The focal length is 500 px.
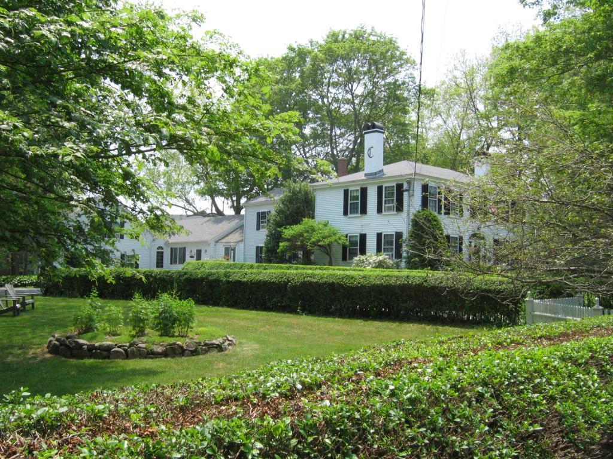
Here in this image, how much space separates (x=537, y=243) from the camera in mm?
7332

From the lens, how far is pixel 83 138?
6715 millimetres

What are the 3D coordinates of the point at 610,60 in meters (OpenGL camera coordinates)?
(9.90, 5.52, -16.23)

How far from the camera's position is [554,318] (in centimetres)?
1227

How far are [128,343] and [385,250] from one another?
754 inches

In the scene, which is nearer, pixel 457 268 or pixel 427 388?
pixel 427 388

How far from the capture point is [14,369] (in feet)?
28.8

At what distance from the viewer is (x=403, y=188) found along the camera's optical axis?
86.1 feet

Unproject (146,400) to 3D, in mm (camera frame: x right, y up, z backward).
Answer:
(-1085, -1162, -3393)

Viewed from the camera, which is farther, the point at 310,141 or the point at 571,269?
the point at 310,141

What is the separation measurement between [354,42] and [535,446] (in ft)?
146

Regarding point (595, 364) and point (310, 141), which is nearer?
point (595, 364)

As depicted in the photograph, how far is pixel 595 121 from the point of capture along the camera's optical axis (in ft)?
45.3

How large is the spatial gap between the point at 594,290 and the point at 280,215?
26220 mm

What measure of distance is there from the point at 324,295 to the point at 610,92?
1127 cm

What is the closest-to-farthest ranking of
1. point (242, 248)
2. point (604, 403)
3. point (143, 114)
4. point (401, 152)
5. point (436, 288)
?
point (604, 403) → point (143, 114) → point (436, 288) → point (242, 248) → point (401, 152)

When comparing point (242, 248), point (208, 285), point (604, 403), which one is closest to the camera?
point (604, 403)

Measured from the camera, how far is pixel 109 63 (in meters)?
7.28

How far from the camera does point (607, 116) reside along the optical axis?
1367 centimetres

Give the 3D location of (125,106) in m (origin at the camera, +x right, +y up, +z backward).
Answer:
(-3.09, 2.10, -8.52)

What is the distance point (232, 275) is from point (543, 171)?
14.3 metres

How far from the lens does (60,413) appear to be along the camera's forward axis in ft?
9.43

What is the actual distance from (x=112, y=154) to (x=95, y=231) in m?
1.54
